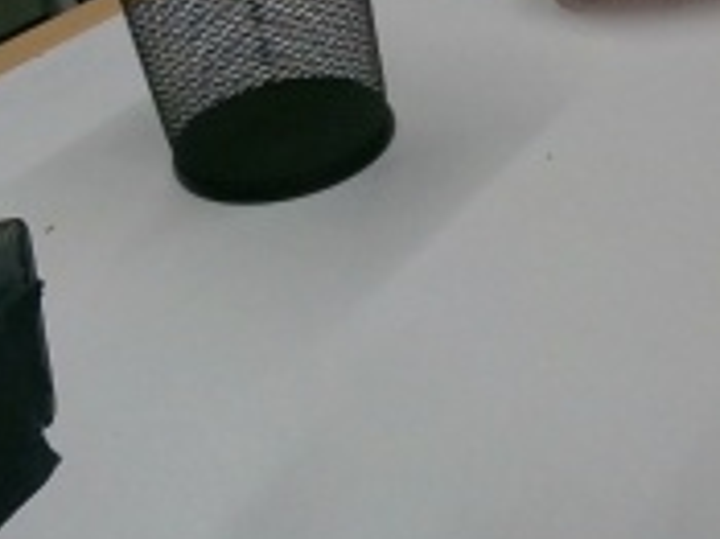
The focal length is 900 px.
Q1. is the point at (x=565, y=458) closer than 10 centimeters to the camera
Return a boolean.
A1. False

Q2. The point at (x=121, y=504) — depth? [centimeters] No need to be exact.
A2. 21 centimeters

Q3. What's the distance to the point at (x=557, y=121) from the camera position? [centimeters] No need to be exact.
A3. 32 centimeters

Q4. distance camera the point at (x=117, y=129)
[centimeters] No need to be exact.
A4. 38 centimeters

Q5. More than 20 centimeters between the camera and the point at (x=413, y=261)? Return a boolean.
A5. True

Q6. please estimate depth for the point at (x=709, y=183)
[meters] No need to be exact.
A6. 0.27 meters

